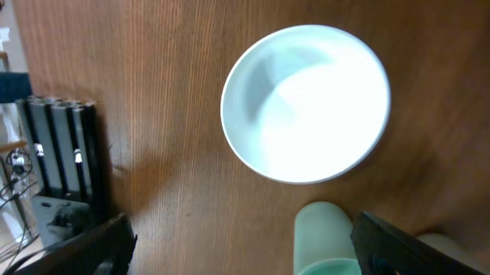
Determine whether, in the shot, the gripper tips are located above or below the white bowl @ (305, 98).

The gripper tips appear below the white bowl @ (305, 98) in the shot.

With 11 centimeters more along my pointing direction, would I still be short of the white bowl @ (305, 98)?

yep

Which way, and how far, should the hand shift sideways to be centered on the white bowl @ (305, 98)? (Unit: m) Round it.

Measured left/right from the fingertips, the white bowl @ (305, 98) sits 0.05 meters to the right.

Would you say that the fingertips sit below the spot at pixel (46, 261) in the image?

Nope.

